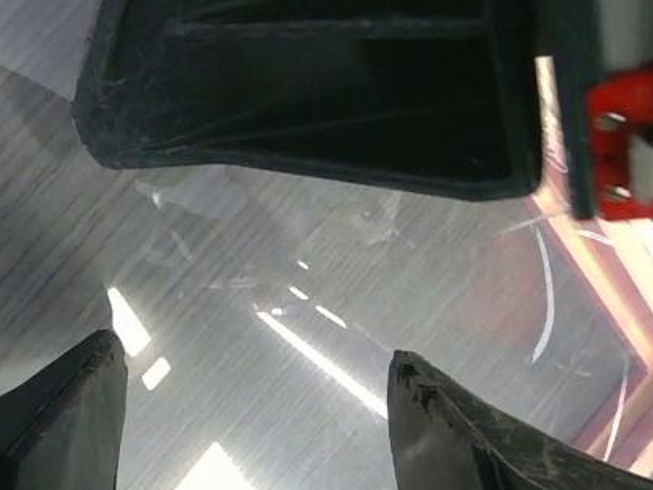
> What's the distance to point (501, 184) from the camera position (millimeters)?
89 mm
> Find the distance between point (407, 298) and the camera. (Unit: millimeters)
200 mm
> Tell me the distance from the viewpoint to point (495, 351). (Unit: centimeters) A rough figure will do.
23 cm
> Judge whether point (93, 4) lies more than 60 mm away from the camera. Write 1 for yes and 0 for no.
1
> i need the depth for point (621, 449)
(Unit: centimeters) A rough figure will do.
29 cm
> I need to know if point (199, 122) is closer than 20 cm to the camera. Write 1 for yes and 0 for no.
1
